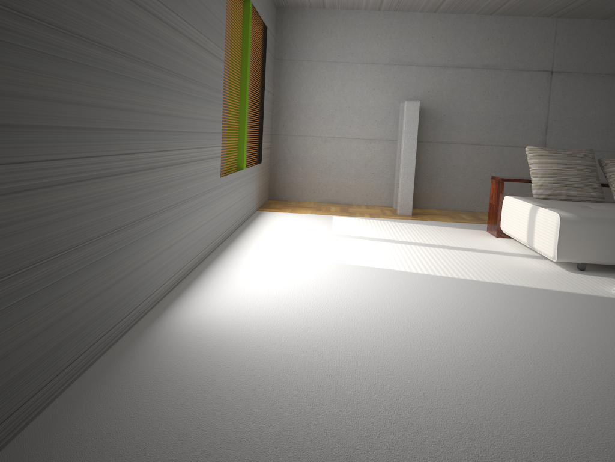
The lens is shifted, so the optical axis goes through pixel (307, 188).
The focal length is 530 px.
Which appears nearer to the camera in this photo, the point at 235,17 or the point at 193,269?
the point at 193,269

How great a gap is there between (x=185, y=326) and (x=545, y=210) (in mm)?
3670

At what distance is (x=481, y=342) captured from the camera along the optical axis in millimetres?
2983

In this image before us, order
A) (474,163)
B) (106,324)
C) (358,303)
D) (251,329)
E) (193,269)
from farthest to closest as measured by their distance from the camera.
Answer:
1. (474,163)
2. (193,269)
3. (358,303)
4. (251,329)
5. (106,324)

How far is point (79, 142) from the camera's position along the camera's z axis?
2.21 metres

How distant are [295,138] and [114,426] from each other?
7.05 m

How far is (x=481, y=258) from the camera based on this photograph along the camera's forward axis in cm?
518

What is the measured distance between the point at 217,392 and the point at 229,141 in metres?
4.25

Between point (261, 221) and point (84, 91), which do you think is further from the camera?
point (261, 221)

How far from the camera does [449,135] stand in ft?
28.4

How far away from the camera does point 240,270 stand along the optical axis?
427 cm

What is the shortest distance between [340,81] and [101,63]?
259 inches

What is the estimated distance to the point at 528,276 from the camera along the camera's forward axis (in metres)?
4.56

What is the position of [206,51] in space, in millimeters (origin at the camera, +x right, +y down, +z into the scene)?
(-801, -1089, 4227)

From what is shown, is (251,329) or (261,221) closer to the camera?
(251,329)

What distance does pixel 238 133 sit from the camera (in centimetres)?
621

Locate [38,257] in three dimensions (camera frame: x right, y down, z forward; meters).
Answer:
(-0.99, 0.25, 1.95)

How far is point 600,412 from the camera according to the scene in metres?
2.25

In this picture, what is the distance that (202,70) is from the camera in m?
4.13

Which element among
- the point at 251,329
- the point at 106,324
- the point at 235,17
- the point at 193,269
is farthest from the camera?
the point at 235,17

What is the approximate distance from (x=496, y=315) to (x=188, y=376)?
2.08m

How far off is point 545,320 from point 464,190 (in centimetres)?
547

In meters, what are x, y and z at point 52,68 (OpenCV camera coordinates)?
(-0.95, -0.44, 1.97)
